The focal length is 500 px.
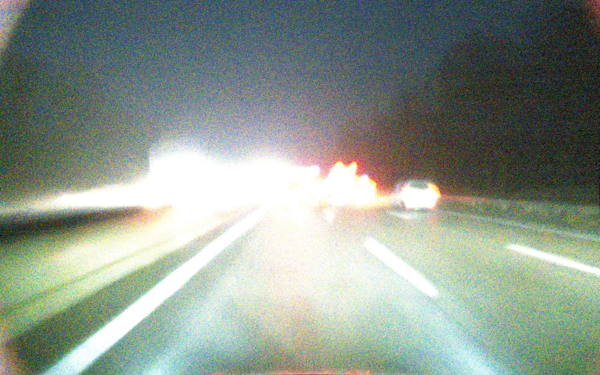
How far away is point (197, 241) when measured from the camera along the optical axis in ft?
44.7

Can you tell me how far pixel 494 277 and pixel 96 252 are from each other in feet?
21.7

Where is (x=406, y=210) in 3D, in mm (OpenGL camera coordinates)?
(5980, -1467, -29707)

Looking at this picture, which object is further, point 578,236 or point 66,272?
point 578,236

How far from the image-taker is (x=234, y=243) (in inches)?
530

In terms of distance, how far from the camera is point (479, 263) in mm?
10283

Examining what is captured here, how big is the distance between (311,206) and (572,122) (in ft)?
103

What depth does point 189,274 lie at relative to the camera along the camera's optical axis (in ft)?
28.9

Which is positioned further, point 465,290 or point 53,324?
point 465,290

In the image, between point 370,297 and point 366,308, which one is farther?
point 370,297

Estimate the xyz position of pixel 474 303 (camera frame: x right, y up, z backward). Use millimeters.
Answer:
(2324, -1557, -6915)

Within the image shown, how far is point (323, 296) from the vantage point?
7228 millimetres

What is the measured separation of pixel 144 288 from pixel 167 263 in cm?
241

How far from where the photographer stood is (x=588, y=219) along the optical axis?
2326cm

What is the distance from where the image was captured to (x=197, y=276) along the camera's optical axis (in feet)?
28.6

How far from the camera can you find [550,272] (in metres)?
9.57

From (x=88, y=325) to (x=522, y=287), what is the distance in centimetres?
630

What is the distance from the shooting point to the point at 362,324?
5775 millimetres

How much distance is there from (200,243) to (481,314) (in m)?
8.57

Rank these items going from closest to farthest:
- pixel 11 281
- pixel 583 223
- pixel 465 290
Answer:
pixel 11 281 < pixel 465 290 < pixel 583 223

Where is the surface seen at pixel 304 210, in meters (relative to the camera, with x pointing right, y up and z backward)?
(-0.01, -1.45, -29.11)

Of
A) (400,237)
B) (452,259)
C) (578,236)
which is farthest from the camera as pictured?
(578,236)

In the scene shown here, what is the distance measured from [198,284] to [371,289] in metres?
2.71
